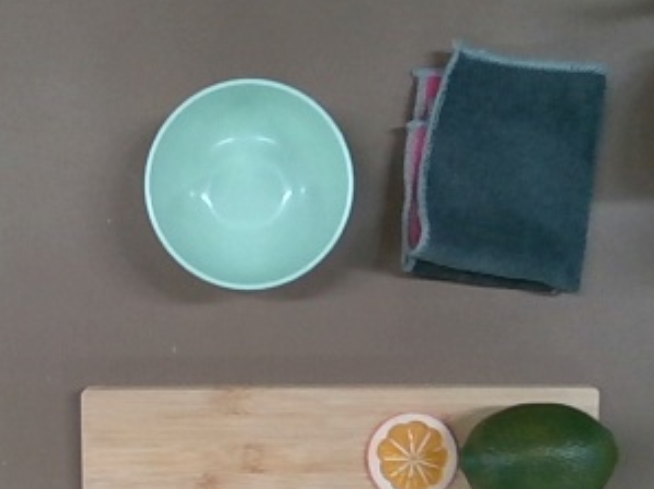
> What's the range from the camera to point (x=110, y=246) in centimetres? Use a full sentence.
In camera coordinates, point (x=110, y=246) has a depth of 53.5 cm.
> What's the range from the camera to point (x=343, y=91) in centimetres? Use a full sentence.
In camera coordinates, point (x=343, y=91) has a depth of 55.5 cm.
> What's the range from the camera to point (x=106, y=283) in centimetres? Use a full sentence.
In camera coordinates, point (x=106, y=283) has a depth of 53.4 cm.
